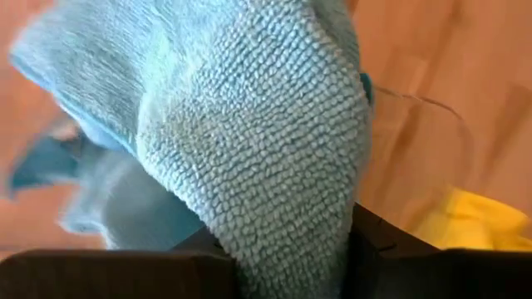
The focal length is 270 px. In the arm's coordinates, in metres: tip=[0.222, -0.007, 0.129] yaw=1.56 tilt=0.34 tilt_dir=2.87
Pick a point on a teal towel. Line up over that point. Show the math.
Teal towel: at (249, 141)
Where the gripper would land: (292, 198)
Offset right in the image ≈ -0.018 m
Offset up in the image ≈ 0.023 m
Image right, in the arm's axes = (cos(yaw), sin(yaw)) = (cos(1.56), sin(1.56)) = (0.011, 1.000)
Image up, in the arm's axes = (-sin(yaw), cos(yaw)) = (-1.000, 0.011)
Move = offset right × image right + offset up × image up = -0.018 × (0.011, 1.000) + 0.023 × (-1.000, 0.011) = (-0.023, -0.018) m
Target = tip + move = (0.222, -0.007) + (-0.023, -0.018) = (0.199, -0.025) m
Distance to move = √((-0.023)² + (-0.018)²) = 0.029 m
Lined up to begin with (within 0.02 m)? 0.029 ≥ 0.02, so no
